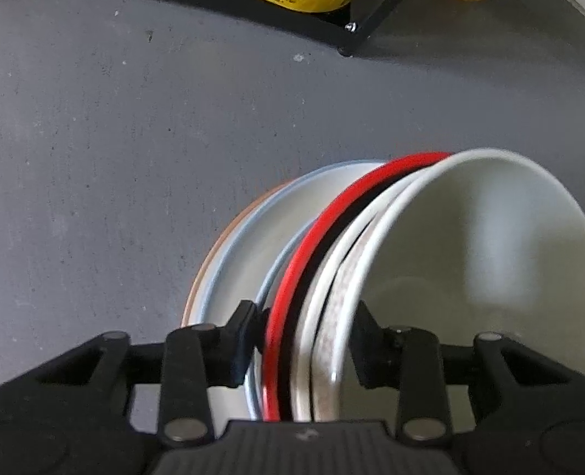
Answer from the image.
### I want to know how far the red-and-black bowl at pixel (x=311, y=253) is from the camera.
around 0.121 meters

